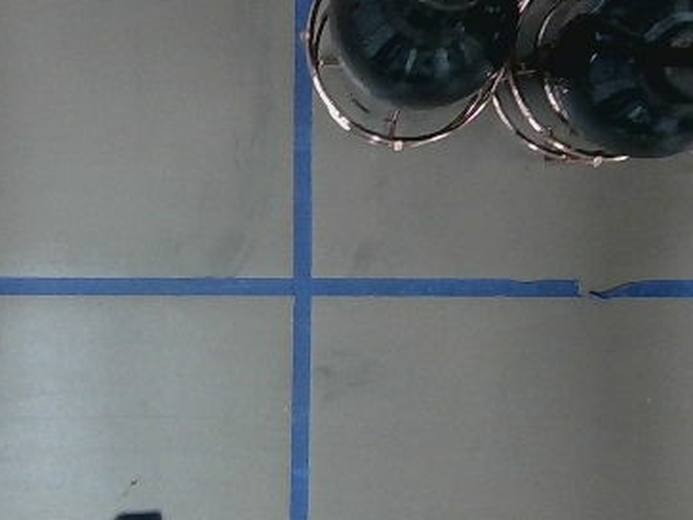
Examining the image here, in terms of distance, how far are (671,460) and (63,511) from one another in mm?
341

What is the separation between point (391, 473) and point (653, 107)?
273 millimetres

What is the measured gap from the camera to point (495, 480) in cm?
50.1

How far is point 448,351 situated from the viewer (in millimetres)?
494

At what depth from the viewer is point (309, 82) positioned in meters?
0.480

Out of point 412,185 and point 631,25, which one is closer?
point 631,25

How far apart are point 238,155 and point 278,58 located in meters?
0.058

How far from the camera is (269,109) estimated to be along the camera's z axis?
0.482 m

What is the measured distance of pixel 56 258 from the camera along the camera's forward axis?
0.492m

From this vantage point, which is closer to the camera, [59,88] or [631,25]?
[631,25]

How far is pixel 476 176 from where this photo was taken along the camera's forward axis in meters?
0.483

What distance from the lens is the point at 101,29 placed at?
47.9 centimetres

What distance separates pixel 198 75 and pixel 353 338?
6.63 inches

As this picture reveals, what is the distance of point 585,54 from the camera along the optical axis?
12.57 inches

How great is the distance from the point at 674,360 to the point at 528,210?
0.118 meters

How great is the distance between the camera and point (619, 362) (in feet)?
1.617

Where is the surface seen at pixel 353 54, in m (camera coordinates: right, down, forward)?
(0.002, -0.076, 0.319)

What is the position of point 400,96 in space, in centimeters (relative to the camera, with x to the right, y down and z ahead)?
(2.0, -6.1, 32.5)

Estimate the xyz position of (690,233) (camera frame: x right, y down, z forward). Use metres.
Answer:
(0.191, -0.015, 0.485)

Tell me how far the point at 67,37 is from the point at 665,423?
0.395 m
